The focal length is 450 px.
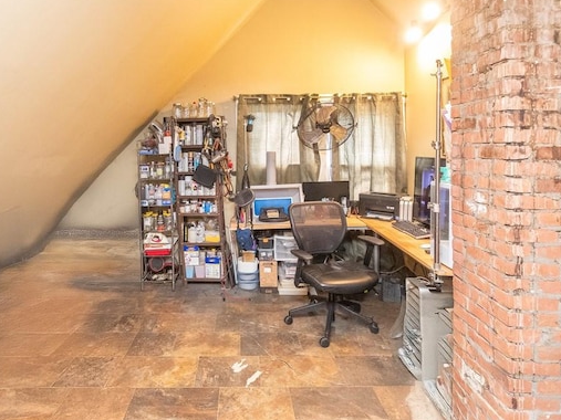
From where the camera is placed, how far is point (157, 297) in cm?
442

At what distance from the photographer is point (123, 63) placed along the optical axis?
3522 millimetres

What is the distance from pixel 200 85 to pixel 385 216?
259 cm

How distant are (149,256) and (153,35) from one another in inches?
93.2

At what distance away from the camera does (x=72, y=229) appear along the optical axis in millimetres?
6407

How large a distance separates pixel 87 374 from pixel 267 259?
213cm

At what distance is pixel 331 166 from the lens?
5162 millimetres

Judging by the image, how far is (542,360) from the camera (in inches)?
68.9

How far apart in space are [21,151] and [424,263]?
120 inches

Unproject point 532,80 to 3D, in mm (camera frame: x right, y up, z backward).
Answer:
(972, 501, -1736)

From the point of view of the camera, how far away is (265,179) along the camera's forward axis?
5.11 meters

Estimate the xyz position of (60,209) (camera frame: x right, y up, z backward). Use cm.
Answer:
(-289, 1, -586)

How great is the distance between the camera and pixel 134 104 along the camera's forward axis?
461 cm

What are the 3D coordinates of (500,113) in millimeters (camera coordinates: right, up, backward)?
(868, 382, -1774)

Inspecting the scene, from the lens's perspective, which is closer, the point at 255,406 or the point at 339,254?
the point at 255,406

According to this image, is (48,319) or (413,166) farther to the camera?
(413,166)

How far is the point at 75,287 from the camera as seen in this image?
474 centimetres

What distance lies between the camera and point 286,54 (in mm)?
5187

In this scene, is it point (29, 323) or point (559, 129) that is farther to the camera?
point (29, 323)

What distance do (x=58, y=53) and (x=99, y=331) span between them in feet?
6.93

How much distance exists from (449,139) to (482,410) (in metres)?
1.27

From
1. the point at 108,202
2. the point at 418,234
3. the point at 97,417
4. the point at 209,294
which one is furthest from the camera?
the point at 108,202

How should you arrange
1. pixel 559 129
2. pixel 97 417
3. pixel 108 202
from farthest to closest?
pixel 108 202 → pixel 97 417 → pixel 559 129
